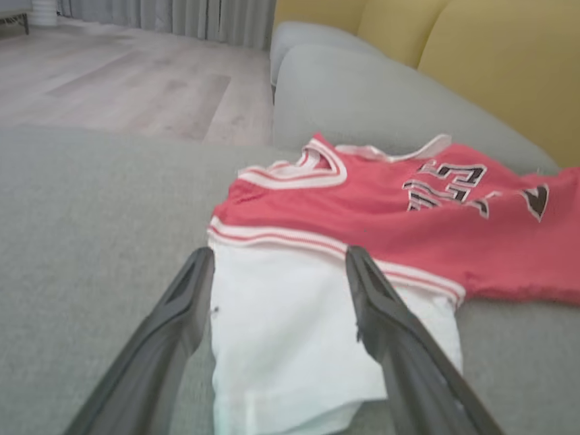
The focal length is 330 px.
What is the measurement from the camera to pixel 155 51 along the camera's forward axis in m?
2.369

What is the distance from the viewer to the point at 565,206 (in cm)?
33.1

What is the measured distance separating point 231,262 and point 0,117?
4.594ft

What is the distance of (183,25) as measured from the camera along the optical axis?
3130 mm

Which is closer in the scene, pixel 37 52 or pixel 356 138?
pixel 356 138

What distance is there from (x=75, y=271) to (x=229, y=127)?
4.297 ft

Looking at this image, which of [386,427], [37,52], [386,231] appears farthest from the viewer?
[37,52]

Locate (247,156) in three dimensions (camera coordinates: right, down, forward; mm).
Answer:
(-44, -64, 345)

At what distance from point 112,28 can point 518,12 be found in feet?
10.133

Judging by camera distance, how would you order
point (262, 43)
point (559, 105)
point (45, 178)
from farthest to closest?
point (262, 43)
point (559, 105)
point (45, 178)

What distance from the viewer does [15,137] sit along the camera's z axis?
31.8cm

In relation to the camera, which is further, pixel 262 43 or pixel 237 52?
pixel 262 43

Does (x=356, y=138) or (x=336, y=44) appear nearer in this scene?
(x=356, y=138)

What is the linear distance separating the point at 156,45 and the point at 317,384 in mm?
3001

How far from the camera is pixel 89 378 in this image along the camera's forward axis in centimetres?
13.1

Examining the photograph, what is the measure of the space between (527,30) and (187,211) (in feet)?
3.620

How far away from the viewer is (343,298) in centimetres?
18.2

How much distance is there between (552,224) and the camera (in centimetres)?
30.3

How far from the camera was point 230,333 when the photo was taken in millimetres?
156

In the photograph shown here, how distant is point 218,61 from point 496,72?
6.498ft

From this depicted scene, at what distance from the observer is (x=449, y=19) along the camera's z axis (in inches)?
51.81

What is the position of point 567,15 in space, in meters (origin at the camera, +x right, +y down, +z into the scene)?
(0.673, -0.490, 0.803)

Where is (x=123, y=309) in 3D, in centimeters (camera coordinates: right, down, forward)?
(-8.4, 4.6, 16.0)
